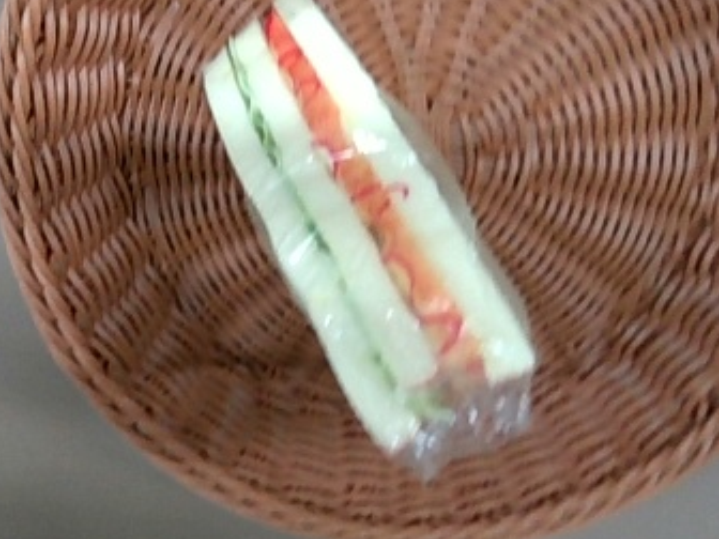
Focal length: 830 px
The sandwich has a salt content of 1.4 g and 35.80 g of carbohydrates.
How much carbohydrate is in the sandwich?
The sandwich has 35.80 g of carbohydrates.
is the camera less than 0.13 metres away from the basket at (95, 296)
Nope.
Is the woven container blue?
No, the woven container is brown.
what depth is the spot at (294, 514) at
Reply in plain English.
The range from the camera to the spot at (294, 514) is 0.314 metres.
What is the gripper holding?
No gripper is visible in the photo, and nothing is seen being held.
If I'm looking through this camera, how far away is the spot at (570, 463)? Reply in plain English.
The photo places the spot at (570, 463) at a depth of 0.329 metres.
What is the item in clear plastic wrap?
It is a sandwich with green and orange-red fillings.
